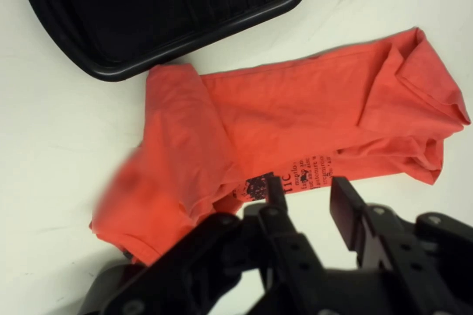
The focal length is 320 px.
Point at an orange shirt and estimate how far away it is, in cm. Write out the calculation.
Pixel: (296, 109)
Edge pixels: (114, 176), (453, 80)
Size in pixels = sqrt((453 - 114)^2 + (176 - 80)^2) = 352 px
Real size ≈ 39.5 cm
Depth = focal length * real size / size in pixels = 320 * 39.5 / 352 = 35.9 cm
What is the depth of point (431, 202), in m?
0.446
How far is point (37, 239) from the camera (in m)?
0.393
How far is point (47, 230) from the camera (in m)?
0.390
